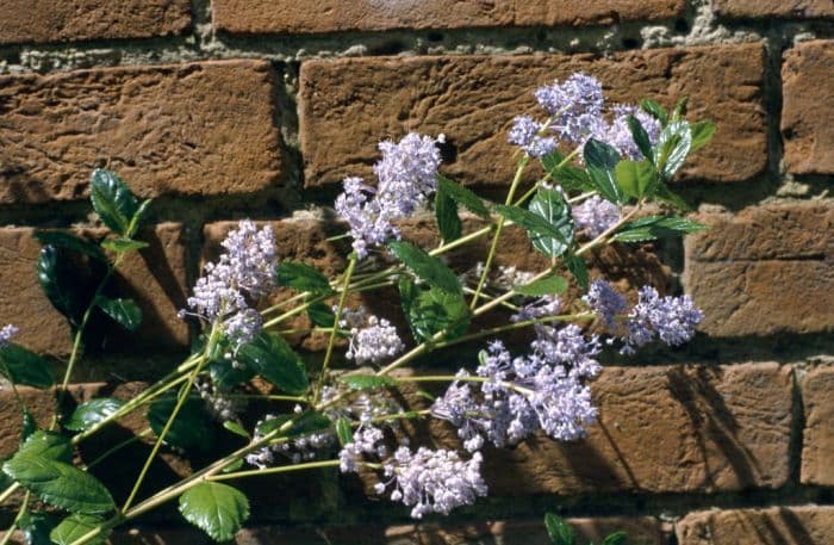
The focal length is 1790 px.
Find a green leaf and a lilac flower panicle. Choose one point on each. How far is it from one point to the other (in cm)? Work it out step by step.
Green leaf: pixel (657, 228), depth ~ 79.9 cm
Lilac flower panicle: pixel (596, 216), depth ~ 84.5 cm
Difference in the image plane ~ 2.3 cm
Depth difference = 84.5 - 79.9 = 4.6 cm
Total distance = sqrt(difference in the image plane**2 + depth difference**2) = sqrt(2.3**2 + 4.6**2) = 5.1 cm
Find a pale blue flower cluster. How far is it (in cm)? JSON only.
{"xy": [237, 283], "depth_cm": 79.0}
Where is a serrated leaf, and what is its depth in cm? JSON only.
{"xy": [427, 266], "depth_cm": 78.8}
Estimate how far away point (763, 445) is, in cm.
86.7
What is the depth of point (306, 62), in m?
0.86
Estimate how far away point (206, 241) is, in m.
0.86
